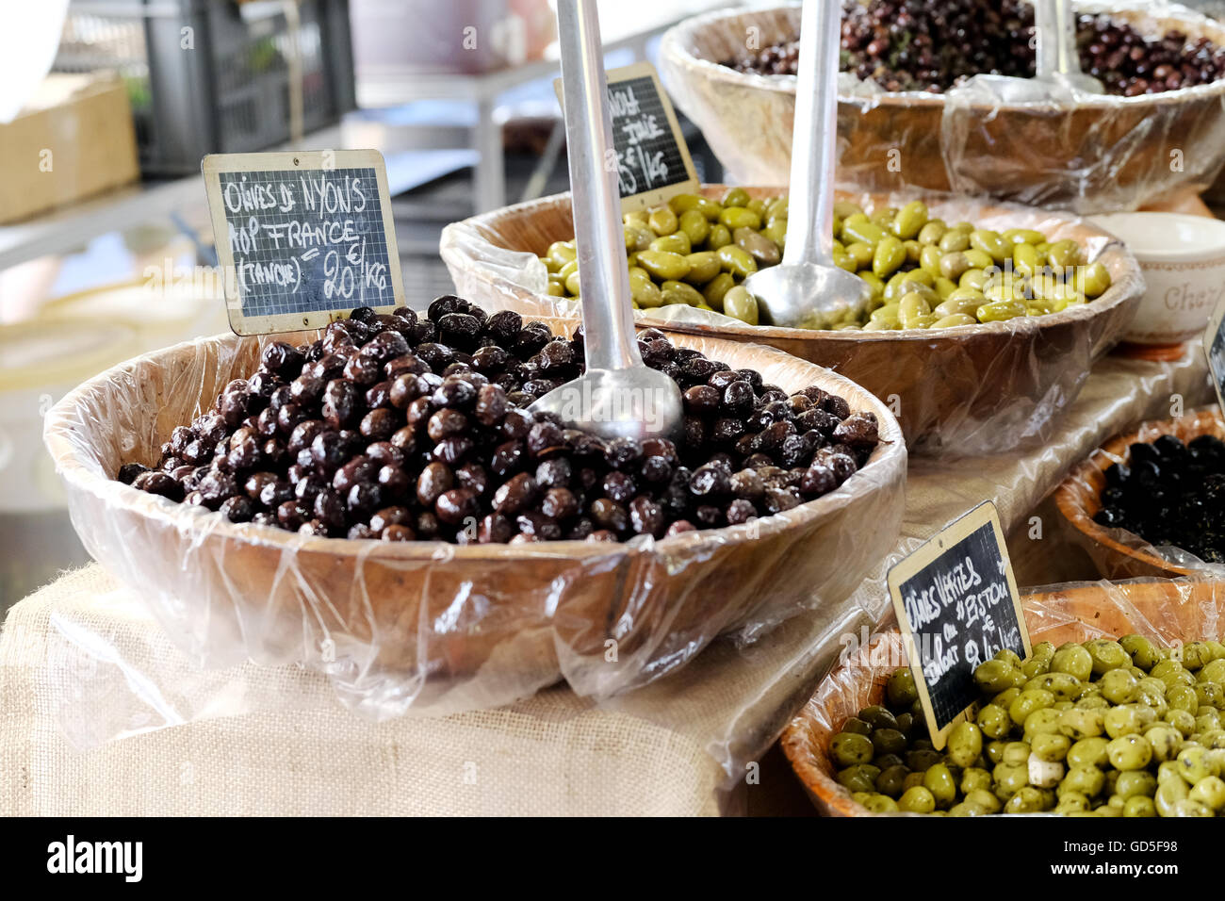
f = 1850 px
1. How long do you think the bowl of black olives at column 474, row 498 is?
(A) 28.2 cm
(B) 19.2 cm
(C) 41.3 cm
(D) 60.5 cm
(C) 41.3 cm
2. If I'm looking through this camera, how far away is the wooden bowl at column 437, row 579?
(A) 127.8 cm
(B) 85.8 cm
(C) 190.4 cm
(B) 85.8 cm
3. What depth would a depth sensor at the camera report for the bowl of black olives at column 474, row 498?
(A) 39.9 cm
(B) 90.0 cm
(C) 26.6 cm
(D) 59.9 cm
(B) 90.0 cm
